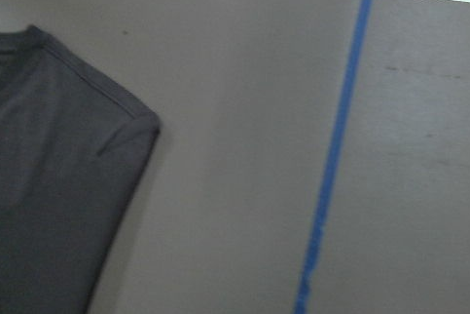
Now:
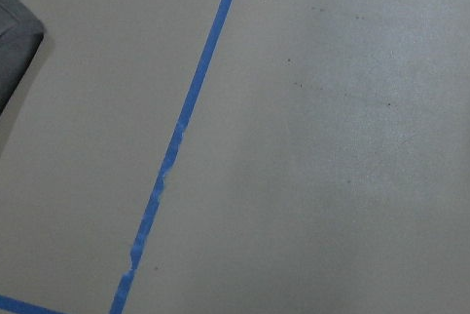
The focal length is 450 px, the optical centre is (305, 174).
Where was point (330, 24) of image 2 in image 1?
[465, 98]
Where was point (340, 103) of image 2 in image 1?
out of view
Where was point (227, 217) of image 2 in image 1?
out of view
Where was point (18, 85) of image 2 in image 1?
[138, 183]
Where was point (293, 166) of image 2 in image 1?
[449, 260]
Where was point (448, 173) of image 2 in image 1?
out of view
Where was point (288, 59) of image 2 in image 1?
[426, 140]
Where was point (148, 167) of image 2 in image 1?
[289, 269]
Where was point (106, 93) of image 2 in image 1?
[234, 187]
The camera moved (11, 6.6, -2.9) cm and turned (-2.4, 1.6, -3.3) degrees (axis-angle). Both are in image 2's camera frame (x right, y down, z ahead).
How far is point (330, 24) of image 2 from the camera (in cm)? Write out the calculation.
In image 1: (465, 98)
Lens distortion: small
With the camera's turn undone = (465, 98) rotated by (2.4, -1.6, 3.3) degrees = (457, 88)
Shift in x = 457 − 330 = 127 px
Pixels from centre = 457 − 305 = 152 px
Depth = (focal length × move right − pixels from centre × move ahead) ÷ shift = (450 × 11 − 152 × (-2.9)) ÷ 127 = (4950 − (-440.8)) ÷ 127 = 5390.8 ÷ 127 = 42.4 cm
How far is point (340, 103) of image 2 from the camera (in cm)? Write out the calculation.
In image 1: out of view, so can't triangulate
Estimated depth ≈ 40.5 cm
